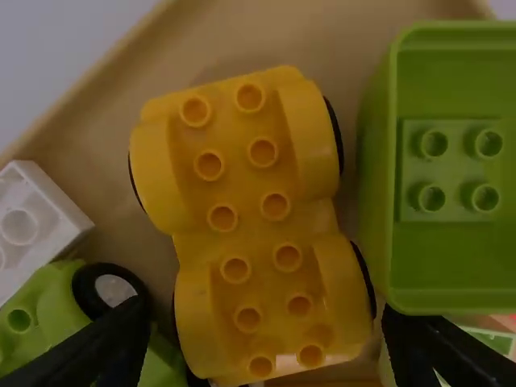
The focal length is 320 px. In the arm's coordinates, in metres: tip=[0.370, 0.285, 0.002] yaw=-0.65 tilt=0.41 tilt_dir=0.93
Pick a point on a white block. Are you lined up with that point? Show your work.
White block: at (37, 222)
Where the gripper would land: (266, 310)
Gap right in the image ≈ -0.078 m
Gap up in the image ≈ 0.025 m
Image right, in the arm's axes = (cos(yaw), sin(yaw)) = (cos(-0.65), sin(-0.65)) = (0.796, -0.605)
Image up, in the arm's axes = (-sin(yaw), cos(yaw)) = (0.605, 0.796)
Move = gap right × image right + gap up × image up = -0.078 × (0.796, -0.605) + 0.025 × (0.605, 0.796) = (-0.047, 0.067) m
Target = tip + move = (0.370, 0.285) + (-0.047, 0.067) = (0.323, 0.352) m
Distance to move = √((-0.047)² + 0.067²) = 0.082 m
Lined up (within 0.02 m)? 0.082 ≥ 0.02, so no
